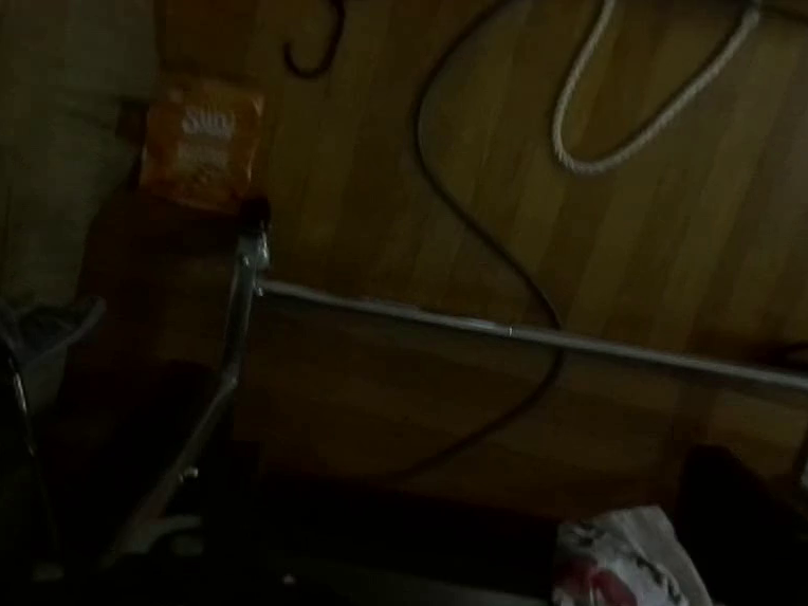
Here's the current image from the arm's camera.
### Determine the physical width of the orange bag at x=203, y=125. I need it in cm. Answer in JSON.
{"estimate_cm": 12.7}

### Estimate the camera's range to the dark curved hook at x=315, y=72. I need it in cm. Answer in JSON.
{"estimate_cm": 89.1}

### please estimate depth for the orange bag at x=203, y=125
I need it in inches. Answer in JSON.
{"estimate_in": 35.1}

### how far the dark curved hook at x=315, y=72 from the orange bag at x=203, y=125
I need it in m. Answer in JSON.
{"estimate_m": 0.142}

